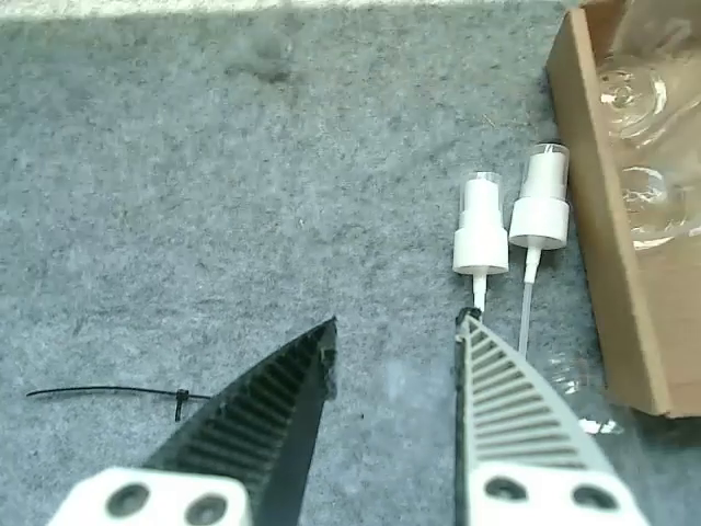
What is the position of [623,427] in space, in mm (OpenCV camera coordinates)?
(101, 61, 182)

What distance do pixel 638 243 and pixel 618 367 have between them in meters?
0.056

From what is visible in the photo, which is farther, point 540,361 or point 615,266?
point 540,361

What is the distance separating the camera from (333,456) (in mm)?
217

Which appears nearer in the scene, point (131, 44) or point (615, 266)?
point (615, 266)

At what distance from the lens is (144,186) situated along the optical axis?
242mm

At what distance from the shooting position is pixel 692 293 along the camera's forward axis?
0.207 meters

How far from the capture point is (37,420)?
0.234 meters

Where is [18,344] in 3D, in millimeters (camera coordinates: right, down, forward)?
(-161, 40, 240)

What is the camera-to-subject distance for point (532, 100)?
226 mm

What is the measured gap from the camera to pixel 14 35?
262 millimetres

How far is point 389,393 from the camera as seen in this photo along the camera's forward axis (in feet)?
0.712

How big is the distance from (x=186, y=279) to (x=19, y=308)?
8.6cm

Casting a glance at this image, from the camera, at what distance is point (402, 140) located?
230mm

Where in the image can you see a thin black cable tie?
(182,396)

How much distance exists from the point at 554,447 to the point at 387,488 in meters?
0.145

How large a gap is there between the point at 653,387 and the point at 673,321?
53 millimetres

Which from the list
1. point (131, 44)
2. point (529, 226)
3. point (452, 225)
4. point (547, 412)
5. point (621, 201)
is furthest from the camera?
point (131, 44)
